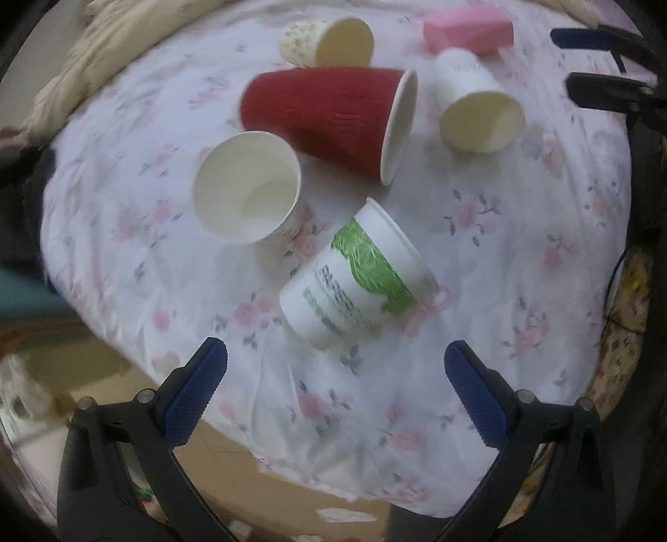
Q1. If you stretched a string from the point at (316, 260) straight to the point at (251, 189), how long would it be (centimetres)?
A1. Roughly 6.2 cm.

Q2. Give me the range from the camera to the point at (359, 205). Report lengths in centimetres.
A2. Roughly 19.5 cm.

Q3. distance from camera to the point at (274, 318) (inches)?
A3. Roughly 7.8 in.

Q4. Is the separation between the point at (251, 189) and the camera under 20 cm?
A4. Yes.

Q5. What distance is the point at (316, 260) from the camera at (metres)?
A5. Roughly 0.150 m.

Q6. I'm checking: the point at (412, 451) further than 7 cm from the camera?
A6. Yes.

